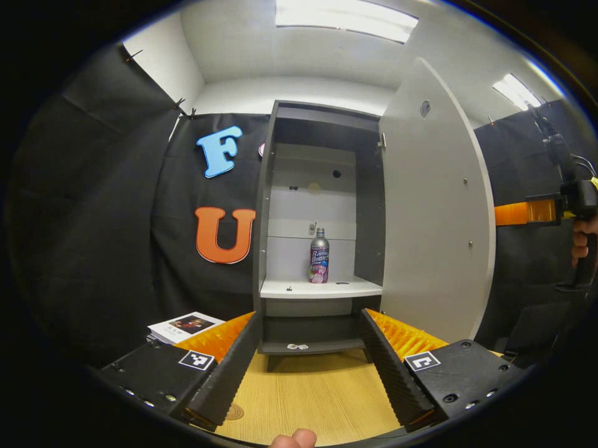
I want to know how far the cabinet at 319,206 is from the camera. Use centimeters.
roughly 76.2 centimeters

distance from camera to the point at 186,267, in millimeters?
roughly 807 millimeters

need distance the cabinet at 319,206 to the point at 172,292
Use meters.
roughly 0.838 meters

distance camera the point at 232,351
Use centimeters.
roughly 8.4 centimeters

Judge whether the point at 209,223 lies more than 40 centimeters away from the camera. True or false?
true

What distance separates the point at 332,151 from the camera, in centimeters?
roughly 79.8 centimeters

